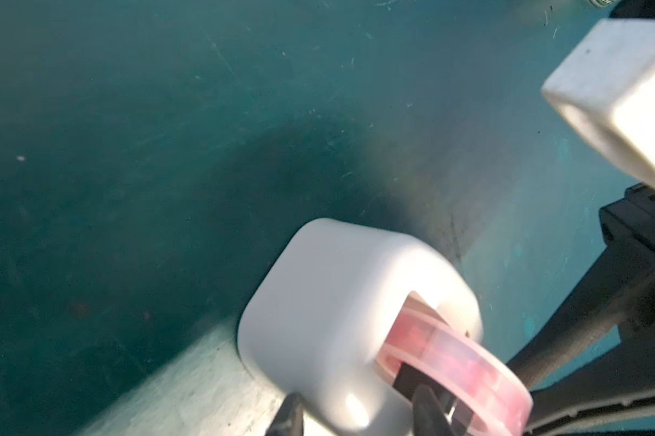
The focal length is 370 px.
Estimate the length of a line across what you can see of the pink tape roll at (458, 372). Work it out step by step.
Physical size ≈ 4.7 cm
Opposite edges: (388, 332), (526, 423)
Apparent size = √((526 − 388)² + (423 − 332)²) = 165 px
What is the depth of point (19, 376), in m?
0.084
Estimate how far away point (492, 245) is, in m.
0.190
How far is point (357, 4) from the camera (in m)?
0.142
